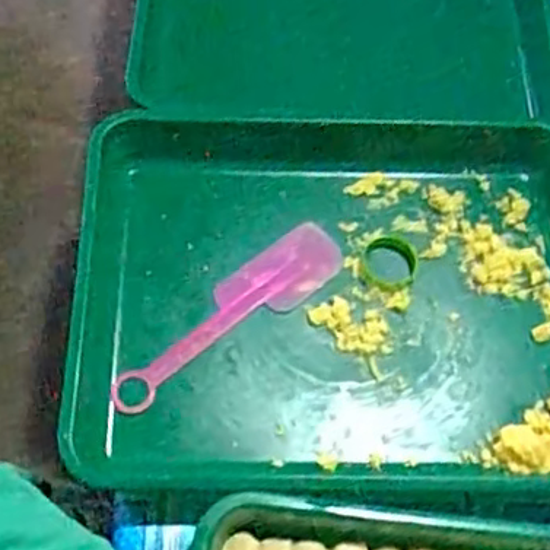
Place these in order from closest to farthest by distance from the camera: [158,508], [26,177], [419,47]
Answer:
[158,508] < [419,47] < [26,177]

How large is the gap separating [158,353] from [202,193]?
12.9 cm

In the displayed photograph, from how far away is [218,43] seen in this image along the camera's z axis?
0.805 meters

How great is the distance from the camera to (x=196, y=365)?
0.553 m

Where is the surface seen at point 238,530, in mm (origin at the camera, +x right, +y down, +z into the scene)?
(-22, 154, 499)

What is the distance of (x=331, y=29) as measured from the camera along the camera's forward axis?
79.6 centimetres

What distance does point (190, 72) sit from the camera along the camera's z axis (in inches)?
32.02

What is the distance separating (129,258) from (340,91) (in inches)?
13.06

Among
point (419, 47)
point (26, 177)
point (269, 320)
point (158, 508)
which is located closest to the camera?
point (158, 508)

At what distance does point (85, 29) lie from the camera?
1.622 metres

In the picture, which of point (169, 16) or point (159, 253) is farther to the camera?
point (169, 16)

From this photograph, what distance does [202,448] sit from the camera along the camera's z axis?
1.727ft

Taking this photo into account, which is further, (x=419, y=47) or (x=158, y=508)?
(x=419, y=47)

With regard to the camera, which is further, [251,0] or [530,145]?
[251,0]

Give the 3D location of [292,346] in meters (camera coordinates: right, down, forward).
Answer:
(0.012, 0.049, 0.563)

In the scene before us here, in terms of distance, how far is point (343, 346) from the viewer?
56.4 cm

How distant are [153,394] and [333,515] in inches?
5.62

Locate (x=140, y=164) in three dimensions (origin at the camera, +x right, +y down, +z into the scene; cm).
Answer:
(-10.1, -8.3, 61.1)

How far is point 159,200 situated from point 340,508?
0.847ft

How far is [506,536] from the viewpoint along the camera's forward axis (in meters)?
0.493

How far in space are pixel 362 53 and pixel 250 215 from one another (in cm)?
28.3

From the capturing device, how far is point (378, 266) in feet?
1.945

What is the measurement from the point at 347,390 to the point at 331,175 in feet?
0.547
